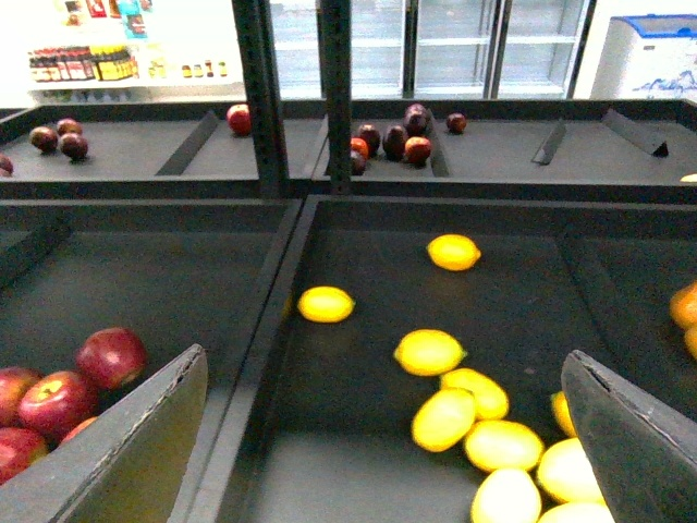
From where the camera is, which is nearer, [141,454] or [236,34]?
[141,454]

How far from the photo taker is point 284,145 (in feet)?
3.001

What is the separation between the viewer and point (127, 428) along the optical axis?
71mm

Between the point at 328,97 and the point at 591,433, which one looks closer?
the point at 591,433

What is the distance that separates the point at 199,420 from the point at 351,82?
80.5cm

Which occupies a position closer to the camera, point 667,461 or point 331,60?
point 667,461

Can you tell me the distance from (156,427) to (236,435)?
40.4 cm

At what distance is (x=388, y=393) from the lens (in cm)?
59.0

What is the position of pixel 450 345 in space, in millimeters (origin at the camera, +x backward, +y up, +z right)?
(-593, -108, 139)

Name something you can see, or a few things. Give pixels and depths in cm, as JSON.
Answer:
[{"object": "lemons", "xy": [429, 352], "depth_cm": 58.7}]

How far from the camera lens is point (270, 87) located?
827 millimetres

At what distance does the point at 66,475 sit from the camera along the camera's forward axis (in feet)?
0.204

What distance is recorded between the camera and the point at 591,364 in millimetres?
90

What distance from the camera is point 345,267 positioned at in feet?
2.761

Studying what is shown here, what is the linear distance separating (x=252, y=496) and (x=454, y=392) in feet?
0.849

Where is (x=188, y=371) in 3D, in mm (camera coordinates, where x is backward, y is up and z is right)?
(-88, -21, -33)

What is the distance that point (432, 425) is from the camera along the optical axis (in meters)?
0.492
